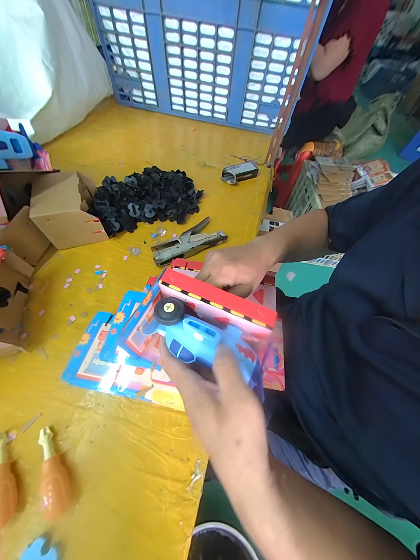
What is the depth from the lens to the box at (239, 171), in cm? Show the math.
Edge pixels: (221, 179), (257, 166)
Physical size across the line of sight ≈ 12.8 cm
Size in pixels = √((257 − 221)² + (179 − 166)²) = 38 px
Focal length ≈ 180 px
Depth = focal length × physical size ÷ size in pixels = 180 × 12.8 ÷ 38 = 60.6 cm
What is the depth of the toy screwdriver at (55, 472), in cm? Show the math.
Edge pixels: (49, 426), (54, 519)
Physical size across the line of sight ≈ 11.8 cm
Size in pixels = √((54 − 49)² + (519 − 426)²) = 93 px
Depth = focal length × physical size ÷ size in pixels = 180 × 11.8 ÷ 93 = 22.8 cm
